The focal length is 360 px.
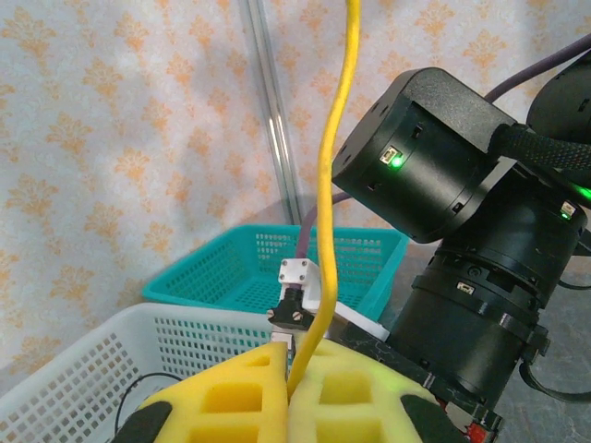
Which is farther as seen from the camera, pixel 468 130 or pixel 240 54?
pixel 240 54

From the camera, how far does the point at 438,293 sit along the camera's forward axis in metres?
0.17

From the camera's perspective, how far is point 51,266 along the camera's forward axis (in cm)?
46.3

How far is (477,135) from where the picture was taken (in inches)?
6.15

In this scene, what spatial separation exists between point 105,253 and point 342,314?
1.408ft

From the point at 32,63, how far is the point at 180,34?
0.810ft

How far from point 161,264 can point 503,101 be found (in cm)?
61.1

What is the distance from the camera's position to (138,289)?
0.56m

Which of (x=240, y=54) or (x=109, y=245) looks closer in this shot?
(x=109, y=245)

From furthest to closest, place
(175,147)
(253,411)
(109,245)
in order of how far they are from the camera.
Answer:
(175,147), (109,245), (253,411)

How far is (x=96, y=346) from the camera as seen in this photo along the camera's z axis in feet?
1.50

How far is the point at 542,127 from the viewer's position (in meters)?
0.19

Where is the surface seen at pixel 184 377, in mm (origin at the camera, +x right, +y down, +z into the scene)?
(-140, 203, 473)

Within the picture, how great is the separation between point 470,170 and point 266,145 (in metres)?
0.68

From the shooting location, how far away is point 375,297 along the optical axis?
41.4 cm

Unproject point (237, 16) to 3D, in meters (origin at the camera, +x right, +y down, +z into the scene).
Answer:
(-0.106, -0.410, 0.717)

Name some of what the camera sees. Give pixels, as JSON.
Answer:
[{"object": "thin yellow cable", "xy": [326, 185]}]

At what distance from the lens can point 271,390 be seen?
6.6 centimetres
